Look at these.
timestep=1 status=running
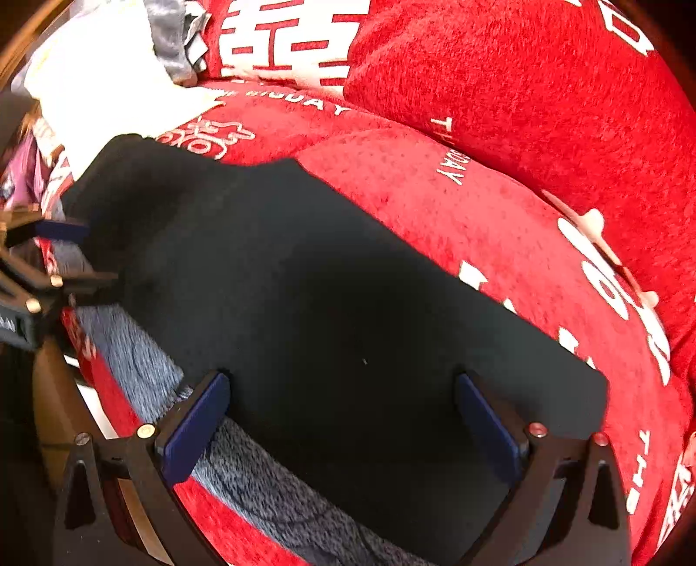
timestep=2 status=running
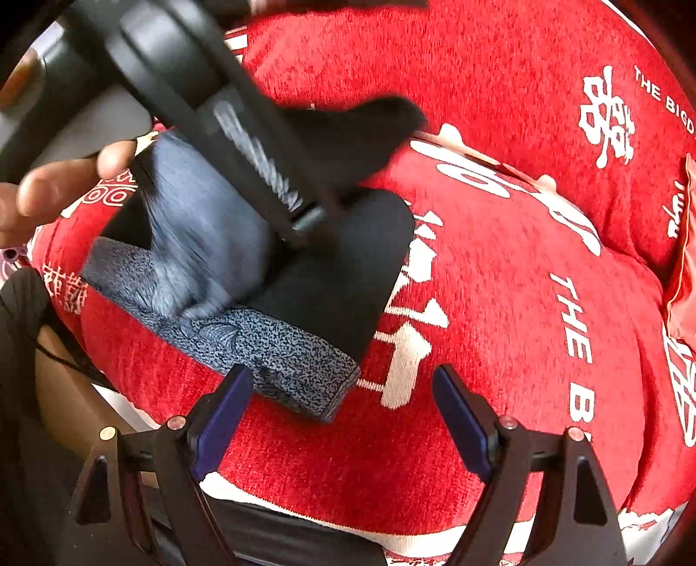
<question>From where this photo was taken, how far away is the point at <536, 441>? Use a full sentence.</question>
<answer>Measured from the camera, the point at <536, 441> is 5.9 centimeters away.</answer>
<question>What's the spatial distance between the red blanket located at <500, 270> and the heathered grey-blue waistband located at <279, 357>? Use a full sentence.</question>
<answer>The vector from the red blanket located at <500, 270> to the heathered grey-blue waistband located at <279, 357> has a length of 21.1 centimeters.</answer>
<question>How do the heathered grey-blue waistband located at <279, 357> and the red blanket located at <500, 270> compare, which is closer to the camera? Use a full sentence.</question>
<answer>In this photo, of the heathered grey-blue waistband located at <279, 357> and the red blanket located at <500, 270>, the one closer to the camera is the heathered grey-blue waistband.</answer>
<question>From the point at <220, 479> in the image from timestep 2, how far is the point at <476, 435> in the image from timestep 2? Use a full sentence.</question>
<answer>A string stretched from the point at <220, 479> in the image from timestep 2 to the point at <476, 435> in the image from timestep 2 would measure 16.4 centimeters.</answer>
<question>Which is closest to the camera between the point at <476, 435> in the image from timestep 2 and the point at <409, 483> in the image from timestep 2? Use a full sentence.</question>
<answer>Measured from the camera, the closer of the point at <476, 435> in the image from timestep 2 and the point at <409, 483> in the image from timestep 2 is the point at <476, 435> in the image from timestep 2.</answer>
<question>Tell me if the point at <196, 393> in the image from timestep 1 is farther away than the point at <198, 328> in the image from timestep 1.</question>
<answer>No.</answer>
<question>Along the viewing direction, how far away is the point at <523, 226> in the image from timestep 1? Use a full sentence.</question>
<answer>In camera coordinates, the point at <523, 226> in the image from timestep 1 has a depth of 24.2 centimeters.</answer>
